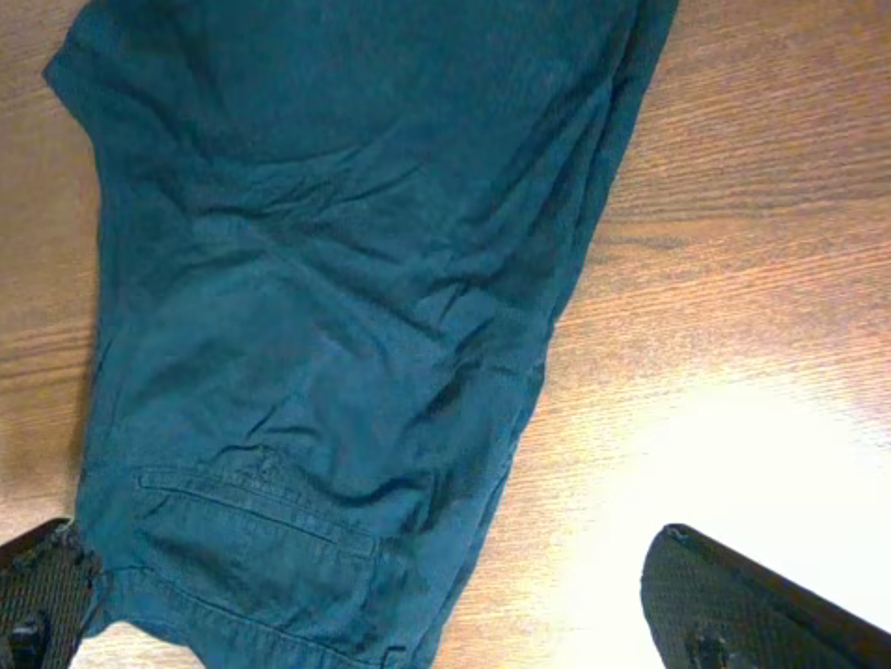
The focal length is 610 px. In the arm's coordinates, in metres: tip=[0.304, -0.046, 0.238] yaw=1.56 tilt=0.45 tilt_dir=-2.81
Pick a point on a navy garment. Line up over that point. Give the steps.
Navy garment: at (360, 146)
Spot straight below the gripper: (436, 391)
Gap right in the image ≈ -0.043 m
Gap up in the image ≈ 0.139 m
Image right, in the arm's axes = (cos(yaw), sin(yaw)) = (cos(1.56), sin(1.56)) = (0.011, 1.000)
Image up, in the arm's axes = (-sin(yaw), cos(yaw)) = (-1.000, 0.011)
Move = gap right · image right + gap up · image up = -0.043 · (0.011, 1.000) + 0.139 · (-1.000, 0.011) = (-0.139, -0.041) m
Goal = tip + move = (0.304, -0.046) + (-0.139, -0.041) = (0.165, -0.087) m
Distance to move = √((-0.139)² + (-0.041)²) = 0.145 m
Already lined up (within 0.02 m)? 0.145 ≥ 0.02, so no
